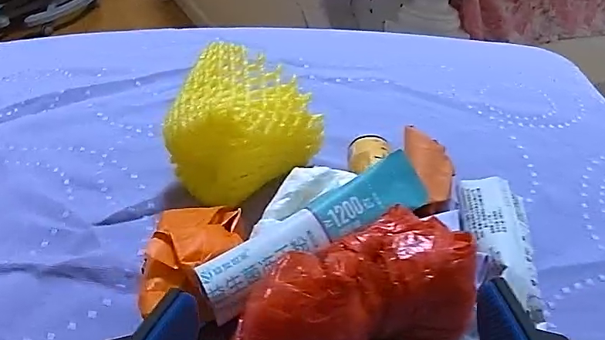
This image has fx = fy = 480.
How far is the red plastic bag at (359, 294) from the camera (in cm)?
13.8
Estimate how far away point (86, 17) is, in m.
1.966
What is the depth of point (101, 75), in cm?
32.2
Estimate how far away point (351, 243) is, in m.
0.136
